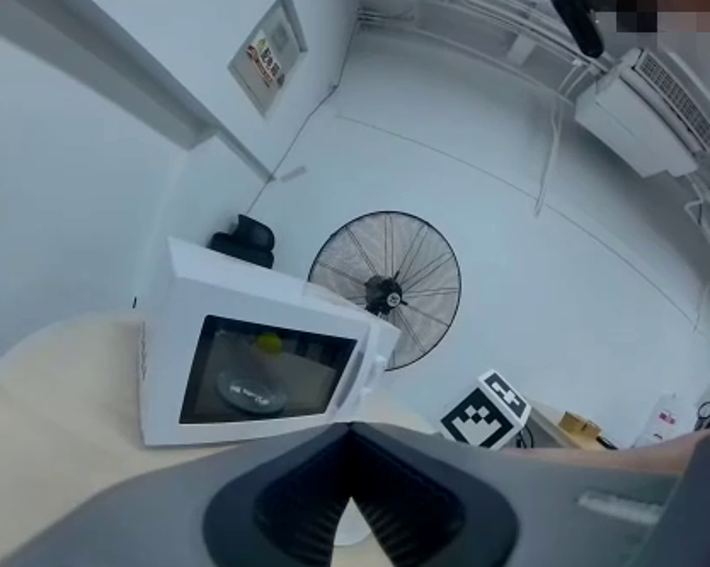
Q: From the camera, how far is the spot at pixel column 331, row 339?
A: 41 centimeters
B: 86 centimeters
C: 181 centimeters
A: A
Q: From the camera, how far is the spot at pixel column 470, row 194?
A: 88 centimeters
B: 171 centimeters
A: B
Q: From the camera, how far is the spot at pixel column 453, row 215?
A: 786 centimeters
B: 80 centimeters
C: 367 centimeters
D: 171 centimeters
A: D
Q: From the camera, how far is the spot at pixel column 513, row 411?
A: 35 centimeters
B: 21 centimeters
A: B
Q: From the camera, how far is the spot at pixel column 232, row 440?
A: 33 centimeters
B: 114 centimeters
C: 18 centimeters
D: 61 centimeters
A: A
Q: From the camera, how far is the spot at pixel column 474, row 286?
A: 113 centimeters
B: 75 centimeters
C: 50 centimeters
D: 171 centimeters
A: D
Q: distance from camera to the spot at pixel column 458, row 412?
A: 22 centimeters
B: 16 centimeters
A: A
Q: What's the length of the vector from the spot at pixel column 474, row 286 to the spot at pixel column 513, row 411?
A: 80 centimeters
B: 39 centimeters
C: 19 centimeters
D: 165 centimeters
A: D
